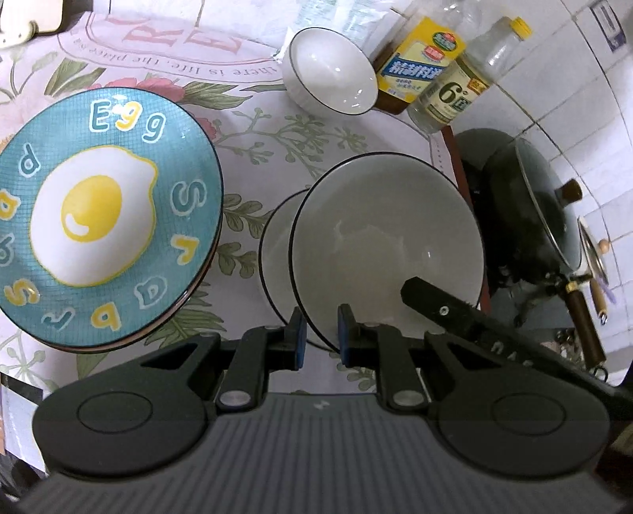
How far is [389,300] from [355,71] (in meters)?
0.281

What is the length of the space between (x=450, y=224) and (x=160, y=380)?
0.169 meters

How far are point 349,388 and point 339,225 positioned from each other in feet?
0.503

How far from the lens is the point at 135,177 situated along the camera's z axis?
0.190 meters

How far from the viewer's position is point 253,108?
292mm

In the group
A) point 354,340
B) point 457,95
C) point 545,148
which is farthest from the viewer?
point 545,148

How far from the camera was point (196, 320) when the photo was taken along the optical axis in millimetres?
200

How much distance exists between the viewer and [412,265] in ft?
0.593

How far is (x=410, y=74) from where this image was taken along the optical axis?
1.088 ft

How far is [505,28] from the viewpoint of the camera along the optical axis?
0.862 feet

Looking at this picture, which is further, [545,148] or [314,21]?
[545,148]

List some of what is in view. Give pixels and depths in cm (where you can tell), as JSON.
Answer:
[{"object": "black lidded pot", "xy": [542, 206], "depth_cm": 33.9}, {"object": "blue egg plate", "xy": [99, 213], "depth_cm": 16.8}, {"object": "smaller white bowl", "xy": [276, 253]}]

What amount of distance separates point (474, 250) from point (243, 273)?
0.170 metres

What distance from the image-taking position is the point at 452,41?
276 millimetres

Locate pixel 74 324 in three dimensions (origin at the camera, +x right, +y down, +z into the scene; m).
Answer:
(-0.148, 0.048, 0.128)

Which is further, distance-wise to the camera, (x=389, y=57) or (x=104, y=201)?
(x=389, y=57)

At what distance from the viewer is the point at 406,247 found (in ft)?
0.588

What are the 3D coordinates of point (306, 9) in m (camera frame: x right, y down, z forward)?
(-0.015, -0.279, 0.268)
